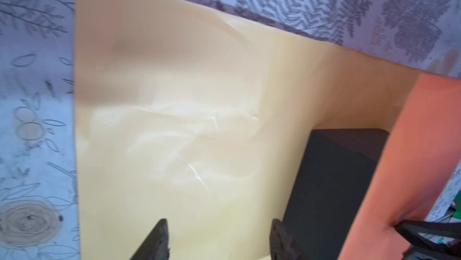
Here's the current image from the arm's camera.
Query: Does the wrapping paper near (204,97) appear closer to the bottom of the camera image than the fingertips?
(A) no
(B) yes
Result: (A)
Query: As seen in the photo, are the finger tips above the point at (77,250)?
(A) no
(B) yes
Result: (B)
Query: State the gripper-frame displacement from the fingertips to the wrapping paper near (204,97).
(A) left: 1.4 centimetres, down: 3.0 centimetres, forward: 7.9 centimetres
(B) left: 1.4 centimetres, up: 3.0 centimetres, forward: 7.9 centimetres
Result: (B)
